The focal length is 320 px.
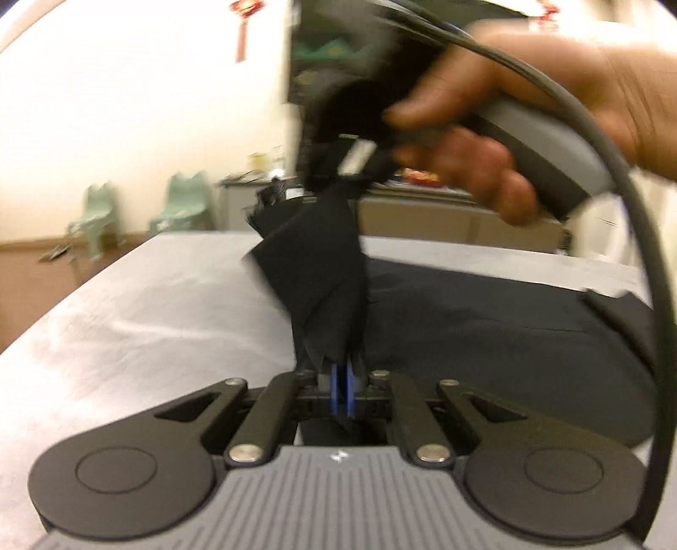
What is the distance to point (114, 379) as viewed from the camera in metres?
0.196

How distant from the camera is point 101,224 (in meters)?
1.623

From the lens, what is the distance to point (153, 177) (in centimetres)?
166.0

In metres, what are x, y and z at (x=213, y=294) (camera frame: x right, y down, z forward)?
(-0.146, 0.009, 0.335)

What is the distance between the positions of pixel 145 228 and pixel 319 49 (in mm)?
1562

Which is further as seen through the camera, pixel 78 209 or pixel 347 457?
pixel 78 209

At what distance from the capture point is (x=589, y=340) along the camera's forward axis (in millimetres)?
263

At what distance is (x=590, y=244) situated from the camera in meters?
1.410

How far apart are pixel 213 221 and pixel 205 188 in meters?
0.208

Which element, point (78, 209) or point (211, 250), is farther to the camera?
point (78, 209)

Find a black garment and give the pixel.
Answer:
[487,322]

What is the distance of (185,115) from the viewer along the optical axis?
1.500 meters

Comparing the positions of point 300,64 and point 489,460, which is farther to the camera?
point 300,64

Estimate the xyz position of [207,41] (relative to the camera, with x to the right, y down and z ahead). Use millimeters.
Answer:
(-796, -1447, 1299)

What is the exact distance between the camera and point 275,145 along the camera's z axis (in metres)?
1.577

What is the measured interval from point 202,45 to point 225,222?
1.148m

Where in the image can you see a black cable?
[643,237]

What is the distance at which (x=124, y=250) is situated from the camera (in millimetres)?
1736

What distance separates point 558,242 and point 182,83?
2.329 m

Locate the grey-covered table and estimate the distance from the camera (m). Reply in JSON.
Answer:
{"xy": [148, 322], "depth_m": 0.274}
